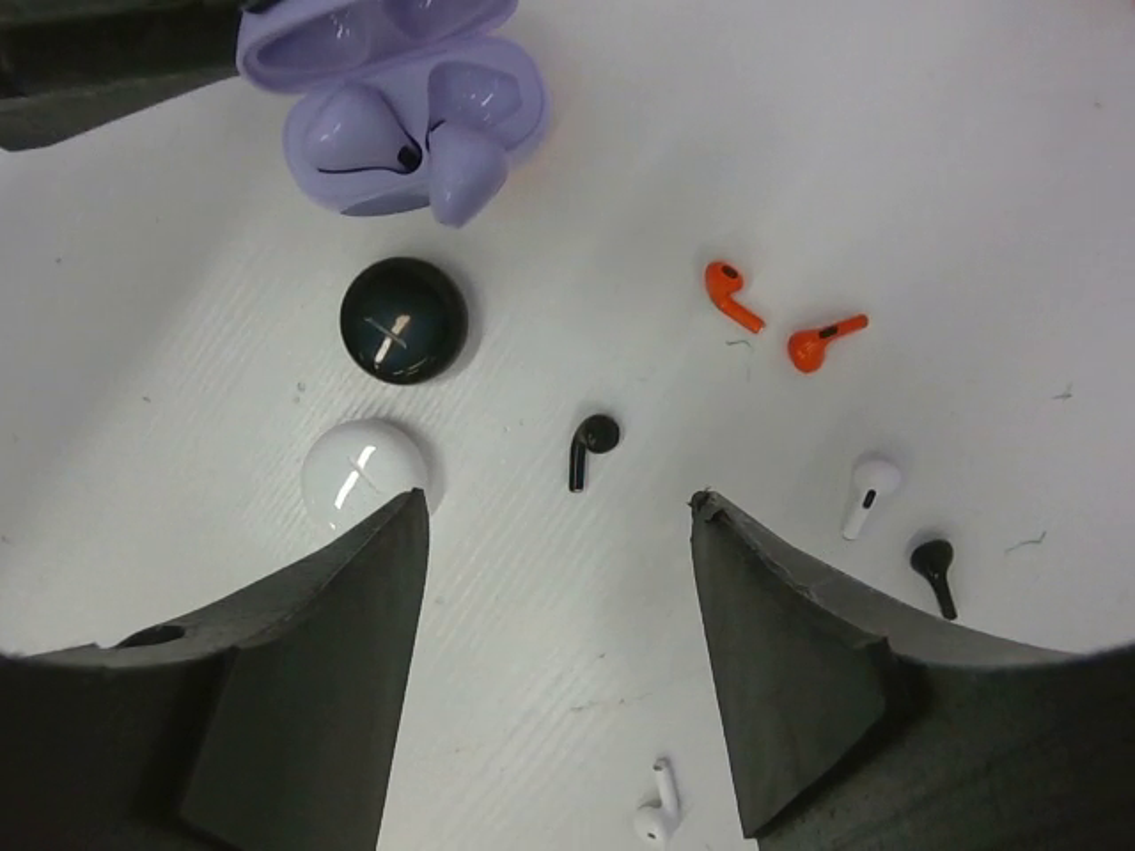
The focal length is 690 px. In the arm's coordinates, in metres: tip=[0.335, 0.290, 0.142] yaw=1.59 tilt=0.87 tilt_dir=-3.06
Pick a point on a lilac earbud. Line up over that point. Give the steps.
Lilac earbud: at (467, 171)
Spot straight below the gripper: (583, 463)
Error right in the picture ≈ -0.013 m
Error up in the picture ≈ 0.061 m
Picture right, in the arm's axes = (cos(yaw), sin(yaw)) = (cos(1.59), sin(1.59)) = (-0.019, 1.000)
Picture up, in the arm's axes = (-sin(yaw), cos(yaw)) = (-1.000, -0.019)
Move = error right × picture right + error up × picture up = -0.013 × (-0.019, 1.000) + 0.061 × (-1.000, -0.019) = (-0.061, -0.014) m
Goal = tip + move = (0.335, 0.290) + (-0.061, -0.014) = (0.274, 0.276) m
Length of the move = √((-0.061)² + (-0.014)²) = 0.063 m
Already lined up (within 0.02 m)? 0.063 ≥ 0.02, so no
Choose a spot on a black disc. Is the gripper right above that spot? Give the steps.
Black disc: at (405, 320)
Spot straight below the gripper: (583, 463)
Error right in the picture ≈ -0.066 m
Error up in the picture ≈ 0.054 m
Picture right, in the arm's axes = (cos(yaw), sin(yaw)) = (cos(1.59), sin(1.59)) = (-0.019, 1.000)
Picture up, in the arm's axes = (-sin(yaw), cos(yaw)) = (-1.000, -0.019)
Move = error right × picture right + error up × picture up = -0.066 × (-0.019, 1.000) + 0.054 × (-1.000, -0.019) = (-0.053, -0.067) m
Goal = tip + move = (0.335, 0.290) + (-0.053, -0.067) = (0.282, 0.223) m
Length of the move = √((-0.053)² + (-0.067)²) = 0.085 m
Lined up (within 0.02 m)? 0.085 ≥ 0.02, so no
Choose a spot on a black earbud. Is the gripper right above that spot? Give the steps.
Black earbud: at (602, 433)
Spot straight below the gripper: (583, 463)
Error right in the picture ≈ 0.007 m
Error up in the picture ≈ 0.012 m
Picture right, in the arm's axes = (cos(yaw), sin(yaw)) = (cos(1.59), sin(1.59)) = (-0.019, 1.000)
Picture up, in the arm's axes = (-sin(yaw), cos(yaw)) = (-1.000, -0.019)
Move = error right × picture right + error up × picture up = 0.007 × (-0.019, 1.000) + 0.012 × (-1.000, -0.019) = (-0.012, 0.007) m
Goal = tip + move = (0.335, 0.290) + (-0.012, 0.007) = (0.323, 0.297) m
Length of the move = √((-0.012)² + 0.007²) = 0.014 m
Lined up (within 0.02 m)? 0.014 < 0.02, so yes
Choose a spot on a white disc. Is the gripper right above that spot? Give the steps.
White disc: at (364, 476)
Spot straight below the gripper: (583, 463)
Error right in the picture ≈ -0.083 m
Error up in the picture ≈ -0.004 m
Picture right, in the arm's axes = (cos(yaw), sin(yaw)) = (cos(1.59), sin(1.59)) = (-0.019, 1.000)
Picture up, in the arm's axes = (-sin(yaw), cos(yaw)) = (-1.000, -0.019)
Move = error right × picture right + error up × picture up = -0.083 × (-0.019, 1.000) + (-0.004) × (-1.000, -0.019) = (0.006, -0.083) m
Goal = tip + move = (0.335, 0.290) + (0.006, -0.083) = (0.341, 0.207) m
Length of the move = √(0.006² + (-0.083)²) = 0.083 m
Lined up (within 0.02 m)? 0.083 ≥ 0.02, so no
